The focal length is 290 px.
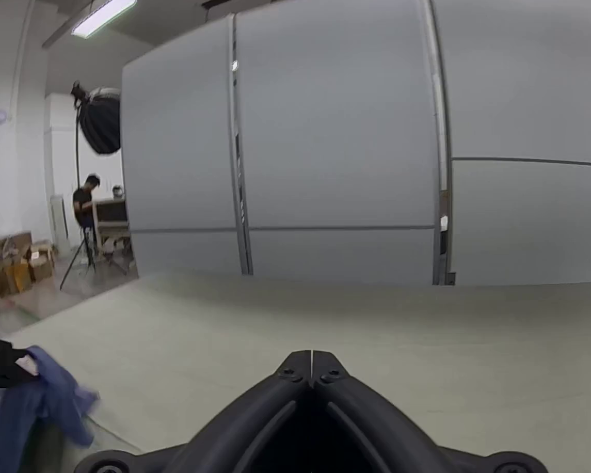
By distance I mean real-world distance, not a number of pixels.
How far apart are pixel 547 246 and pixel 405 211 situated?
0.730 meters

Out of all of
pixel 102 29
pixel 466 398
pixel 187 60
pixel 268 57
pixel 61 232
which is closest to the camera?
pixel 466 398

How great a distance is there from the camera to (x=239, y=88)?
1.420 m

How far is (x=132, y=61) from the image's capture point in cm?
163.4

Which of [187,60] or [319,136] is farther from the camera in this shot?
[187,60]

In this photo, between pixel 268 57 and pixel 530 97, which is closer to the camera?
pixel 530 97

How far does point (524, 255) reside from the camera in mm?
1082

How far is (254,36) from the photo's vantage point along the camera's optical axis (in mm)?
1333

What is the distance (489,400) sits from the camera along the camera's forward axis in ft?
1.223

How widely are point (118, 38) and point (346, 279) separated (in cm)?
888.1

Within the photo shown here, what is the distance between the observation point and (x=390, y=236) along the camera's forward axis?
4.296 feet

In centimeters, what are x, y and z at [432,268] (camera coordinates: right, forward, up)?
(63.7, 126.8, -14.9)

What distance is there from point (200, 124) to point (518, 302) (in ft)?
5.505

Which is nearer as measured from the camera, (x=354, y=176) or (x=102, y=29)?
(x=354, y=176)

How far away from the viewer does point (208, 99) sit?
1484 mm

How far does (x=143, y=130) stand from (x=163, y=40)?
8009 mm

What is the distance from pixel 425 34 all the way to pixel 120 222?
4001mm

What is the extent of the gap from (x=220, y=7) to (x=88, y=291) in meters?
7.183

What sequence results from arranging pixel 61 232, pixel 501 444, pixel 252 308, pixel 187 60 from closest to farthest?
pixel 501 444 → pixel 252 308 → pixel 187 60 → pixel 61 232

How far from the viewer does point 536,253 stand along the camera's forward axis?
3.468ft

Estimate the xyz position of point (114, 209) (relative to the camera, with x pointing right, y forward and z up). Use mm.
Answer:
(-2514, 3585, 369)

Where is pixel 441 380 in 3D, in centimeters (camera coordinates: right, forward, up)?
(26.5, 45.5, -26.6)

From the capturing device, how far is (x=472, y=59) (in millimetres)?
997
